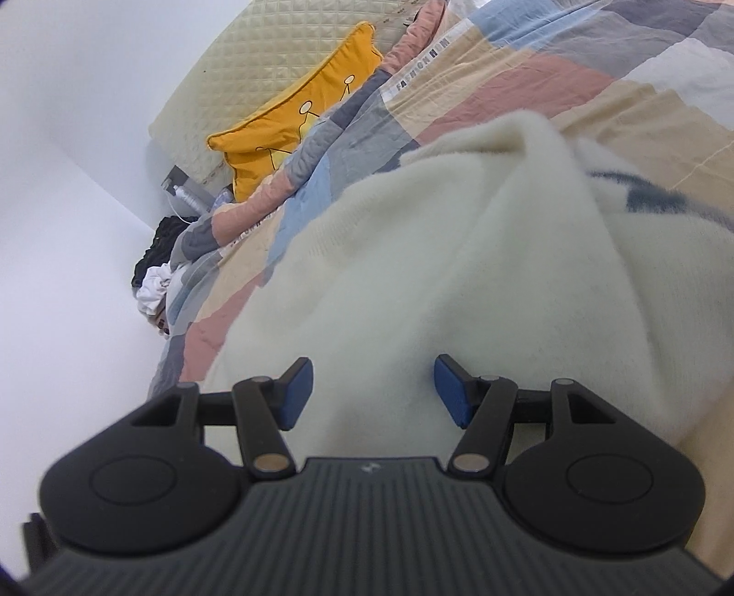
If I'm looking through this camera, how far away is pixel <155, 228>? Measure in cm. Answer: 147.6 cm from the camera.
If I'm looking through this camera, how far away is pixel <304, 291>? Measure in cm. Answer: 31.1 cm from the camera.
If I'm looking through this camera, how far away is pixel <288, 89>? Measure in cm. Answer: 93.1 cm from the camera.
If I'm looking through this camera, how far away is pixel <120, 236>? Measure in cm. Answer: 129.1 cm from the camera.
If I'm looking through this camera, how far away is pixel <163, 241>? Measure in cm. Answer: 131.2 cm from the camera.
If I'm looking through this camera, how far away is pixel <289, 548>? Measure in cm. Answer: 3.6 cm from the camera.
